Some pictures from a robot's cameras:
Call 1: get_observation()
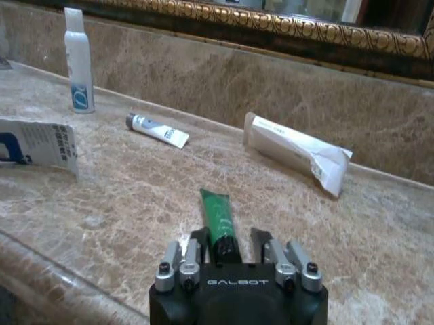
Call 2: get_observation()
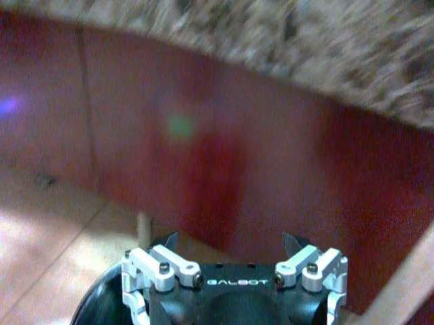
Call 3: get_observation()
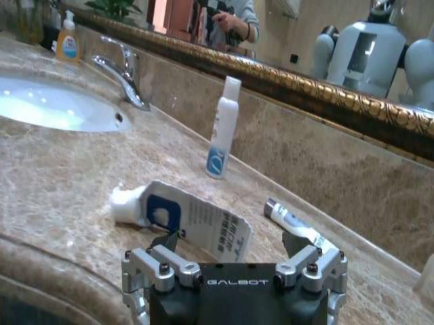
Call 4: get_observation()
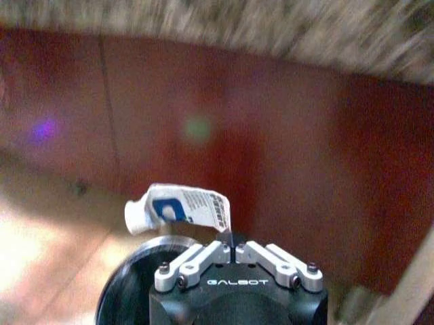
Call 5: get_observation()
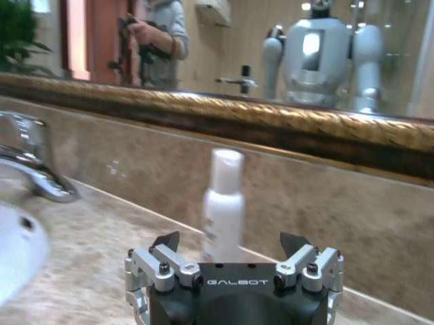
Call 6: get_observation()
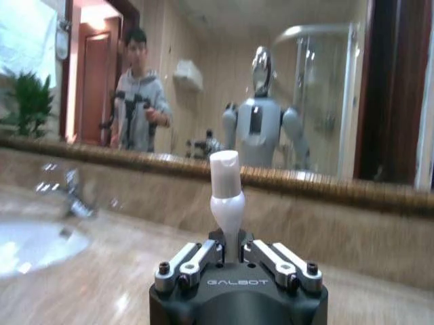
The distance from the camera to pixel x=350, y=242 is 21.2 in.
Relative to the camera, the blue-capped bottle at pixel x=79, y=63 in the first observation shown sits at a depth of 16.0 in.
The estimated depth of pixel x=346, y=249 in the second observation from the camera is 17.6 in.
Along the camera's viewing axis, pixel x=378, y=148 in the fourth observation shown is 16.7 in out.
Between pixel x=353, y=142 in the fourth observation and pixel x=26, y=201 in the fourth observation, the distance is 48.6 in.
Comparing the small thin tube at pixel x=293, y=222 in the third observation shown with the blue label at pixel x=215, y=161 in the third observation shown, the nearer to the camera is the small thin tube.
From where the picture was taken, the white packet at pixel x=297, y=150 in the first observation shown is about 13.8 in away.
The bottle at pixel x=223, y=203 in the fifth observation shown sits 8.0 in from the camera.
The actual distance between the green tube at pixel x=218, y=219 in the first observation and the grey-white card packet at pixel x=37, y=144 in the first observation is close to 9.3 in.
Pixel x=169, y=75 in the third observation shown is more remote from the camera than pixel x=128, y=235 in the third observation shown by 18.4 in.
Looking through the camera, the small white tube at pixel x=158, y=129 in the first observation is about 15.3 in away.
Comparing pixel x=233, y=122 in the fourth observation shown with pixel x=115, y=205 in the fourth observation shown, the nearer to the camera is pixel x=233, y=122 in the fourth observation shown.
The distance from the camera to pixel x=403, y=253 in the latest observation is 19.9 in.
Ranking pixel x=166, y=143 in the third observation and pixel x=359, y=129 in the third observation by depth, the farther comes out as pixel x=166, y=143 in the third observation.
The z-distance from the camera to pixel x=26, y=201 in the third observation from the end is 38.0 in.
